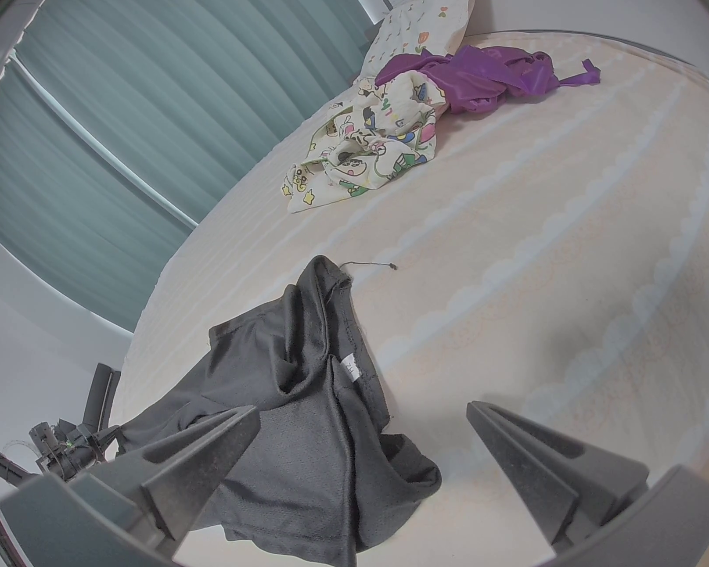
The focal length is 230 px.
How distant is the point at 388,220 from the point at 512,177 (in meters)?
0.121

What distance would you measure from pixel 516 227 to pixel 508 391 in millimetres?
112

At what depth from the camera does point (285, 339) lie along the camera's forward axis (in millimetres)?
184

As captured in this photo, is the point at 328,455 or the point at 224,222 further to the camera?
the point at 224,222

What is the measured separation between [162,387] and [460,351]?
0.522 metres

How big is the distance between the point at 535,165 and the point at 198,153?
5.599 ft

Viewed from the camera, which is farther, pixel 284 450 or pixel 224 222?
pixel 224 222

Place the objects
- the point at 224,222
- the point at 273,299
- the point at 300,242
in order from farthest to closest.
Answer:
the point at 224,222 > the point at 300,242 > the point at 273,299

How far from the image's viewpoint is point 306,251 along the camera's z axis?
27.0cm

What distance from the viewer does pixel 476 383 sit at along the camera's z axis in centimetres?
10.6

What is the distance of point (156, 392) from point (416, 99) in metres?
0.660

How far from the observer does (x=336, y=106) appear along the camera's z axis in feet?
1.270

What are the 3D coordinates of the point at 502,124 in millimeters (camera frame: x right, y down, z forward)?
(174, -191, 209)

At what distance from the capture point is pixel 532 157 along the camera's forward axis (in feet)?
0.532

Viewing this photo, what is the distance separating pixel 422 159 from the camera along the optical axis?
23.5 centimetres

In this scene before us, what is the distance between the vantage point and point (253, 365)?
0.197 meters

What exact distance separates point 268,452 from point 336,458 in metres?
0.060

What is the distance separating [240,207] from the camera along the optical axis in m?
0.660

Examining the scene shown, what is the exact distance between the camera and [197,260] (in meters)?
0.650

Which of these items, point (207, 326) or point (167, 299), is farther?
point (167, 299)

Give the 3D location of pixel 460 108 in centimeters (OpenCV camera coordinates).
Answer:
(14.0, -23.4, 24.3)

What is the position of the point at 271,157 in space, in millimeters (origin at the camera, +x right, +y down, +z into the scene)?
(-371, -564, 912)

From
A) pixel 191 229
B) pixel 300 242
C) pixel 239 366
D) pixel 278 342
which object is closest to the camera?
pixel 278 342
